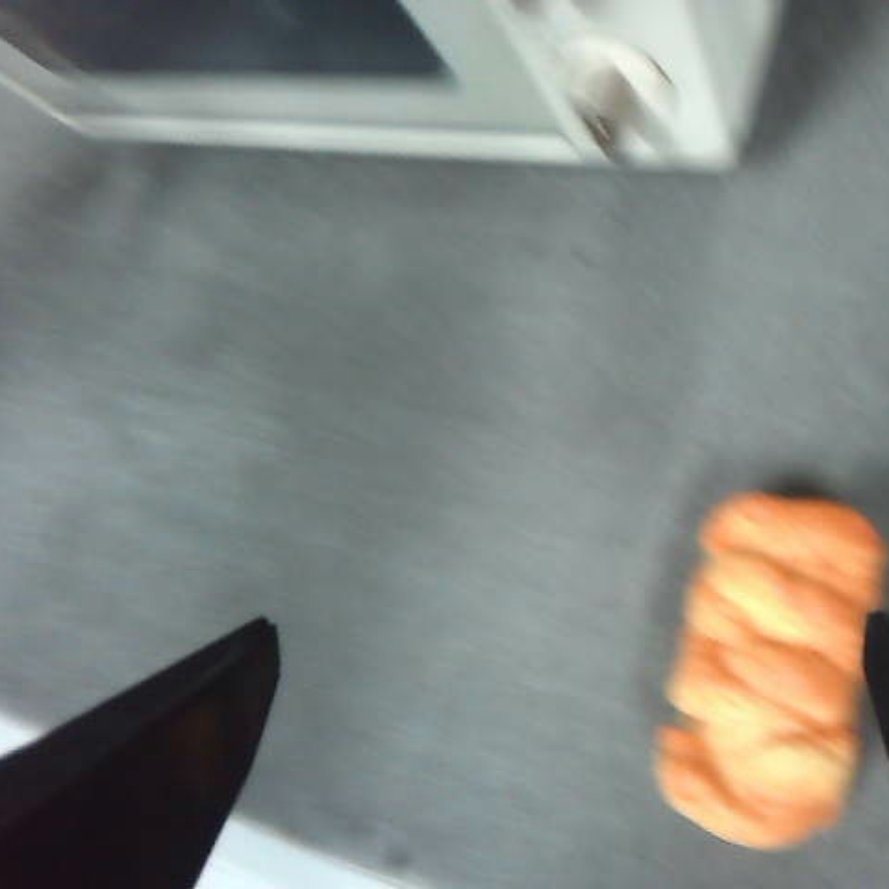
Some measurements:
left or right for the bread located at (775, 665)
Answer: right
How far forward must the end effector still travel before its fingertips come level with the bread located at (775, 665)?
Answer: around 10.3 centimetres
